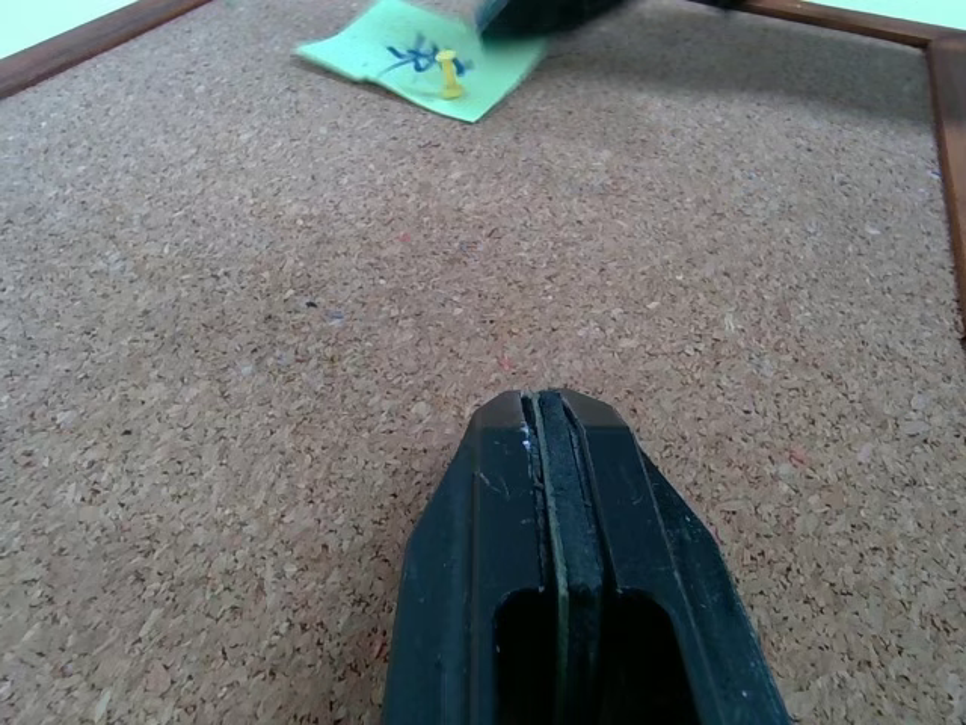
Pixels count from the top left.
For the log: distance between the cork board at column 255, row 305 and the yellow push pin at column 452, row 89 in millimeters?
105 mm
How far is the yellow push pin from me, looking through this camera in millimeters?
189 mm
